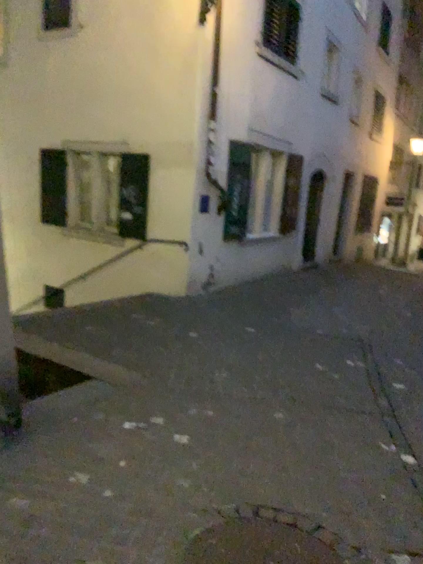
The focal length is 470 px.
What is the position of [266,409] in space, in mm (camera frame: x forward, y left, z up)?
(3713, -441, -1057)

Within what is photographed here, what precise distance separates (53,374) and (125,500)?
7.32 ft

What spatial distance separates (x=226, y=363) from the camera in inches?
184

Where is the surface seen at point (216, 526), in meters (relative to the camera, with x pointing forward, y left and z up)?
(2.13, -0.02, -1.13)

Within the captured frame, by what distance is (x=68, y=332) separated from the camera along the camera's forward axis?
190 inches

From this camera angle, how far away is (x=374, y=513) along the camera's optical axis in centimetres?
244

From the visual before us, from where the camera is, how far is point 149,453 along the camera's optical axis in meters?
2.83

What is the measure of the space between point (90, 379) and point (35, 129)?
6.93ft

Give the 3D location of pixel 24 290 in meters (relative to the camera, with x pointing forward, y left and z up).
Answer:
(3.02, 1.20, -0.10)

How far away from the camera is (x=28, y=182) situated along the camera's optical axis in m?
3.01

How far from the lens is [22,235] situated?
2977 mm

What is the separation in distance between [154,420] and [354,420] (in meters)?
1.59

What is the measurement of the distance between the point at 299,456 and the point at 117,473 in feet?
3.83

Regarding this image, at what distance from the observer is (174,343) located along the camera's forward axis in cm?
495

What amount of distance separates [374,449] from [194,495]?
1467mm

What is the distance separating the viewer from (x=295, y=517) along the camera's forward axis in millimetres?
2301

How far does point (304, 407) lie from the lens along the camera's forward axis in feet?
12.7

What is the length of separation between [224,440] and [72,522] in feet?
4.06
